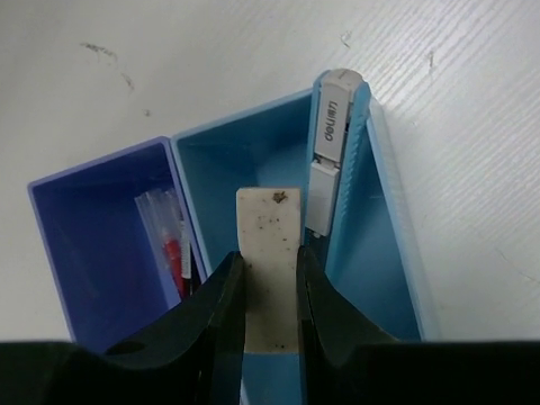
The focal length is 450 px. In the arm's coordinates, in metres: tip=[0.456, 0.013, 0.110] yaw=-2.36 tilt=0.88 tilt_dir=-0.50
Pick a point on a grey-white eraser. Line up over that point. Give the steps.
Grey-white eraser: pixel (270, 272)
Spot straight below the gripper: (273, 259)
Error right in the picture ≈ 0.003 m
Error up in the picture ≈ -0.003 m
Picture right, in the arm's axes = (cos(yaw), sin(yaw)) = (cos(-2.36), sin(-2.36)) = (-0.710, -0.704)
Picture up, in the arm's axes = (-sin(yaw), cos(yaw)) = (0.704, -0.710)
Move = error right * picture right + error up * picture up = 0.003 * (-0.710, -0.704) + (-0.003) * (0.704, -0.710) = (-0.004, 0.000) m
Goal = tip + move = (0.456, 0.013) + (-0.004, 0.000) = (0.452, 0.013) m
Distance to move = sqrt((-0.004)^2 + 0.000^2) = 0.004 m
Lined up to begin with (within 0.02 m)? 0.004 < 0.02, so yes
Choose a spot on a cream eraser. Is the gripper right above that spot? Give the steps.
Cream eraser: pixel (268, 216)
Spot straight below the gripper: (273, 259)
Error right in the picture ≈ 0.003 m
Error up in the picture ≈ 0.016 m
Picture right, in the arm's axes = (cos(yaw), sin(yaw)) = (cos(-2.36), sin(-2.36)) = (-0.710, -0.704)
Picture up, in the arm's axes = (-sin(yaw), cos(yaw)) = (0.704, -0.710)
Move = error right * picture right + error up * picture up = 0.003 * (-0.710, -0.704) + 0.016 * (0.704, -0.710) = (0.009, -0.013) m
Goal = tip + move = (0.456, 0.013) + (0.009, -0.013) = (0.465, 0.000) m
Distance to move = sqrt(0.009^2 + (-0.013)^2) = 0.016 m
Lined up (within 0.02 m)? 0.016 < 0.02, so yes
